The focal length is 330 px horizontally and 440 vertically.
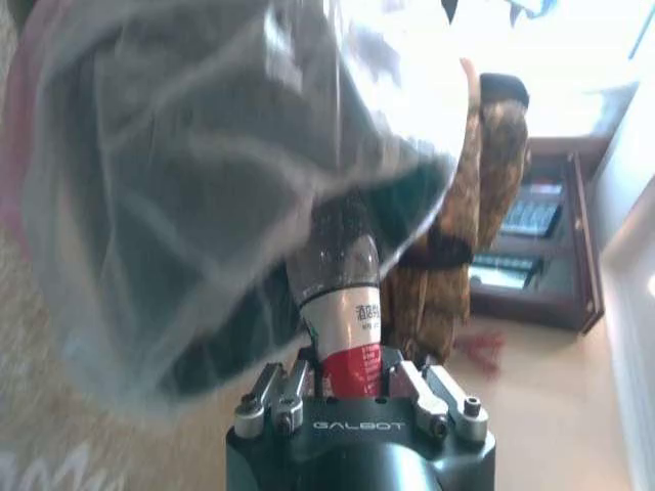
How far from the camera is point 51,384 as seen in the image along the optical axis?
0.433 m

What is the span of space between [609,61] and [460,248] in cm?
329.2

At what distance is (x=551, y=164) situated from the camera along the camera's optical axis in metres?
3.665

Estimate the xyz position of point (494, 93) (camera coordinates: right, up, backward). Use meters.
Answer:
(0.869, 0.616, -1.753)

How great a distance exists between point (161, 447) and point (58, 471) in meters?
0.193

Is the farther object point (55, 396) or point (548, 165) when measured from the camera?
point (548, 165)

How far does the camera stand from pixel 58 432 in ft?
1.469

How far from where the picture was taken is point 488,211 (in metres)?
2.134

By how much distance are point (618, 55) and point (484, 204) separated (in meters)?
2.588

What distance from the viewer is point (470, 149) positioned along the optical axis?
149.7cm

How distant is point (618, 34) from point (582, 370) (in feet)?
8.082

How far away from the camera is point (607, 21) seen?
319.7cm

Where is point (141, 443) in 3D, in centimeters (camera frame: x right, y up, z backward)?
(-33.5, -25.9, -58.5)

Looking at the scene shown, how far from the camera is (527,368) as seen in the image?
3.031 metres

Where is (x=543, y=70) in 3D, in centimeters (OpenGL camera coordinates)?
(227.3, 142.6, -352.0)

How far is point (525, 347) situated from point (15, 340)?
3.519 meters

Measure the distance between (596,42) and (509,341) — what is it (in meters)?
2.401

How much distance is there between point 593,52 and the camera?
334.3cm

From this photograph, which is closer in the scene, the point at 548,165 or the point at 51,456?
the point at 51,456

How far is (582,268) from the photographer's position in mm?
3043
